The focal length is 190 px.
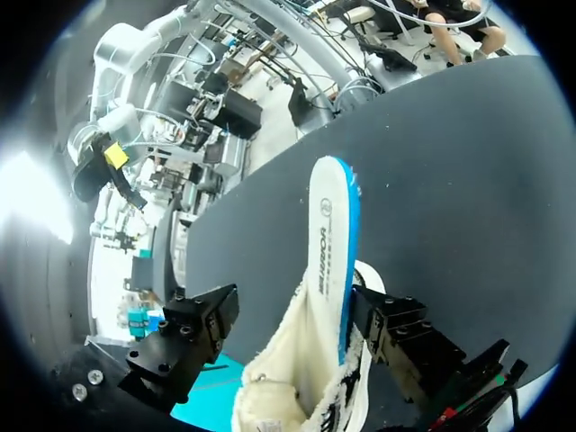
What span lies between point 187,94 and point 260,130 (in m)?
1.01

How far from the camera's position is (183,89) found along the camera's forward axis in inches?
54.92

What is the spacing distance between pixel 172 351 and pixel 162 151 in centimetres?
232.2

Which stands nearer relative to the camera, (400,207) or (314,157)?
(400,207)

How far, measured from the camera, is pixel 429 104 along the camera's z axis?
14.8 centimetres

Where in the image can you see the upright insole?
(328,242)

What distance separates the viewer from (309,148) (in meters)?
0.27

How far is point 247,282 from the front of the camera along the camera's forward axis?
0.30 meters

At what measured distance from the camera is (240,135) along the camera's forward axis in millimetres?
2057

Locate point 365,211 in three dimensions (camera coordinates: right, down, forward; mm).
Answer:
(72, -13, 190)

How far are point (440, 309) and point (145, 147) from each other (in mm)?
2137

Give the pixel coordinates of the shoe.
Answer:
(306, 396)

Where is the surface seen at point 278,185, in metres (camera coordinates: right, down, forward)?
(-0.029, -0.059, 0.299)

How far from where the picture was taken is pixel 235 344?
0.30m

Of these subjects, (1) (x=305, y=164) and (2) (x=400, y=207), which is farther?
(1) (x=305, y=164)

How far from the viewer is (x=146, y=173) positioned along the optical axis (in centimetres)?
280.9

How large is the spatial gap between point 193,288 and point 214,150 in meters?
1.73

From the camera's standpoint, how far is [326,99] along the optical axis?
0.77 m
